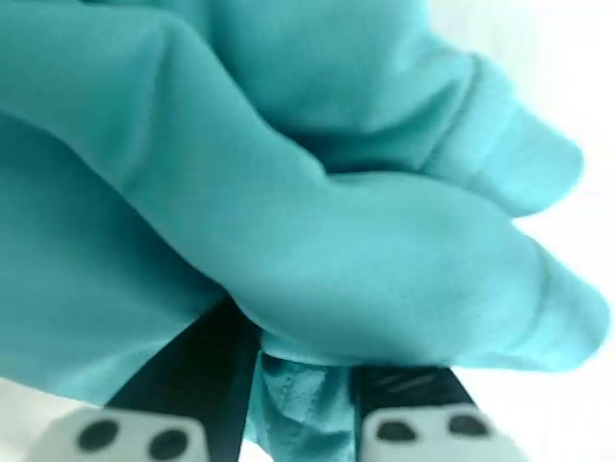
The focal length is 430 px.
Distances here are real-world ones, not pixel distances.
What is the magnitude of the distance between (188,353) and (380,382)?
43 millimetres

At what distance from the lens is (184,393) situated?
8.6 cm

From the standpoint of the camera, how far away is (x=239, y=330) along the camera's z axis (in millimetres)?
108

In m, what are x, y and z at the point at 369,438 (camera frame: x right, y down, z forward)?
(0.009, 0.035, 0.073)

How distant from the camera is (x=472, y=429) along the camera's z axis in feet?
0.247

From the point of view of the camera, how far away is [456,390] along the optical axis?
8.9cm

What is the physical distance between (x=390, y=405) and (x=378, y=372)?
0.011 m

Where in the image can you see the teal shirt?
(317, 232)

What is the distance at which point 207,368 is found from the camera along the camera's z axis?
94 mm

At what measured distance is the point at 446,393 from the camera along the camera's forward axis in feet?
0.287

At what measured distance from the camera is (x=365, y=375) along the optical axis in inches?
3.68

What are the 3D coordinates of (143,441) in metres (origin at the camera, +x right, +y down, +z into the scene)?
(-0.028, 0.034, 0.070)

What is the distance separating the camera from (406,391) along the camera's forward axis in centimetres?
8.8
